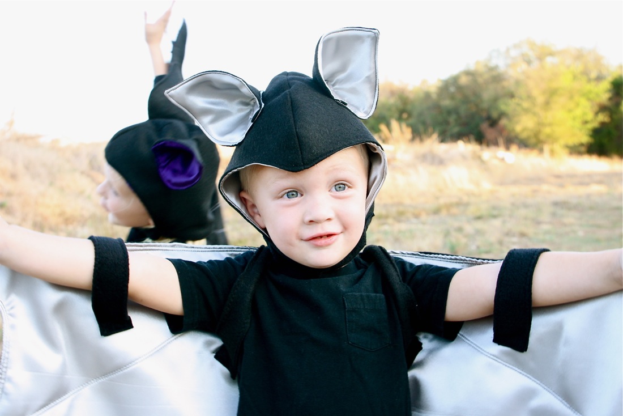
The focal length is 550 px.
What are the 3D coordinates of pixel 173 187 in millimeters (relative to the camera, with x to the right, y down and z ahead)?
(-506, -76, 2025)

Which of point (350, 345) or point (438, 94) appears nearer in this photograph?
point (350, 345)

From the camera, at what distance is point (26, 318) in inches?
55.6

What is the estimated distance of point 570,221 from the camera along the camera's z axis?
267 inches

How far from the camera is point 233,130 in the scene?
1564 millimetres

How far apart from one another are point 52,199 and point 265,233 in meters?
5.05

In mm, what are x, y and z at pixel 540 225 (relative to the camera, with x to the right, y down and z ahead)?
(2673, 202, 6457)

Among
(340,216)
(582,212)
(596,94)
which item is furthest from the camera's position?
(596,94)

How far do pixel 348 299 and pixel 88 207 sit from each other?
5139 mm

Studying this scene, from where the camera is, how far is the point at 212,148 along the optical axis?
2.32 metres

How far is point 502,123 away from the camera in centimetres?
2384

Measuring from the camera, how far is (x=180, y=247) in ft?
5.51

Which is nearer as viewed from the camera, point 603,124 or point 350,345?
point 350,345

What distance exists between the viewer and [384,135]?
605 inches

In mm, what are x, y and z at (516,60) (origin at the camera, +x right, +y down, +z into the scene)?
(9326, -6676, 25078)

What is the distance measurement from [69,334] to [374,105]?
3.38 ft

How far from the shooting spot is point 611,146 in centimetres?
2338

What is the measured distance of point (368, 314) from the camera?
4.85 ft

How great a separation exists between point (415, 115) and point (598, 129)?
7885 mm

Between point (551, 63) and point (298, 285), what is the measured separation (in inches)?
992

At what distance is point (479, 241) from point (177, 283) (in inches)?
180

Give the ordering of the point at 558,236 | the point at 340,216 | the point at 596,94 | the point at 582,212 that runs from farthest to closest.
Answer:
1. the point at 596,94
2. the point at 582,212
3. the point at 558,236
4. the point at 340,216

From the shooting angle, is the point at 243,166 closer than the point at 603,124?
Yes
